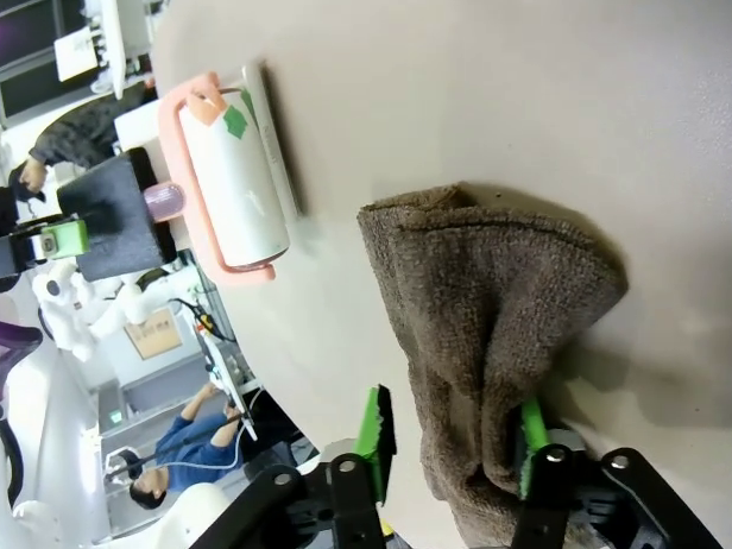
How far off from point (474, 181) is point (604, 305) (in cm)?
6.0

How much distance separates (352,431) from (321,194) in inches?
8.93

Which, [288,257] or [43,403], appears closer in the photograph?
[288,257]

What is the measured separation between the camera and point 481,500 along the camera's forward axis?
137mm

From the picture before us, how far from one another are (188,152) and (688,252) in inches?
9.70

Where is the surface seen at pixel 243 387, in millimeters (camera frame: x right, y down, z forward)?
(-630, 580, 2110)

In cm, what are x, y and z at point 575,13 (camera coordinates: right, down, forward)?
(5.2, -6.5, 8.6)

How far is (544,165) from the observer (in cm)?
11.5

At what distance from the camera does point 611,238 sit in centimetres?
10.5

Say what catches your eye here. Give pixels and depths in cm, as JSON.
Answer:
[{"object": "cloth", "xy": [488, 307], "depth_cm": 12.6}]

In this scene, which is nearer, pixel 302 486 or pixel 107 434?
pixel 302 486

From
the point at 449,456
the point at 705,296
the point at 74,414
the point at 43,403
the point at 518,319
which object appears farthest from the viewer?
the point at 74,414

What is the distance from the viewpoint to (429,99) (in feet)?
0.470

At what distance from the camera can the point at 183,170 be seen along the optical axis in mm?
240

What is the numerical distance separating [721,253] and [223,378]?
2.341 m

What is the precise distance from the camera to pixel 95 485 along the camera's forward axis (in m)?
3.439

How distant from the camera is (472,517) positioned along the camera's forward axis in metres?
0.143

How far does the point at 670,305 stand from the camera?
0.094 meters
